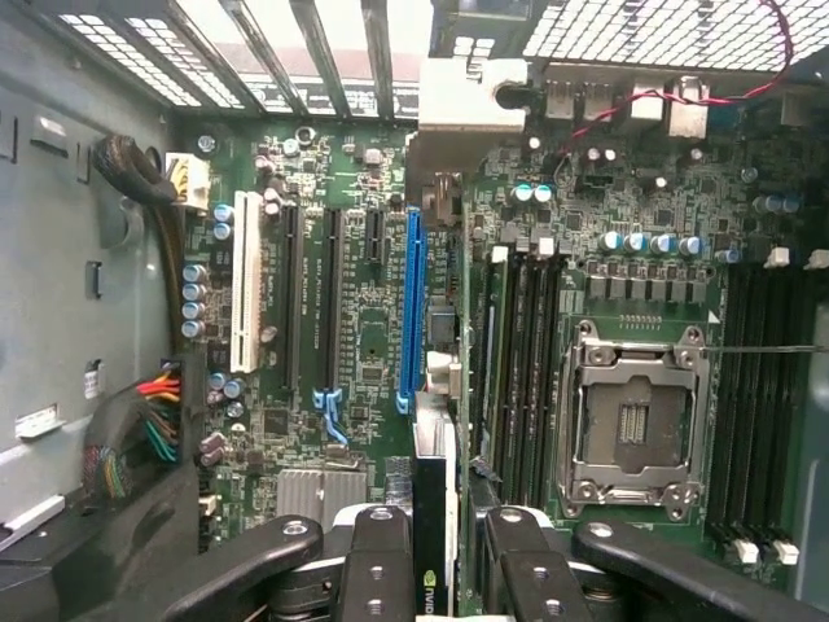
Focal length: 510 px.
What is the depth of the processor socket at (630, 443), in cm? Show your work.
Physical size ~ 8.3 cm
Edges: (627, 504), (637, 343)
Size in the image = sqrt((637 - 627)**2 + (504 - 343)**2) = 161 px
Depth = focal length * physical size / size in the image = 510 * 8.3 / 161 = 26.3 cm
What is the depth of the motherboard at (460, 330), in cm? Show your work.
Physical size ~ 31.3 cm
Edges: (182, 310), (801, 355)
Size in the image = sqrt((801 - 182)**2 + (355 - 310)**2) = 621 px
Depth = focal length * physical size / size in the image = 510 * 31.3 / 621 = 25.7 cm
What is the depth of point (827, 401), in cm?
25.4
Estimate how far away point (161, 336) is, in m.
0.247
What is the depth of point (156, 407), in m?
0.222
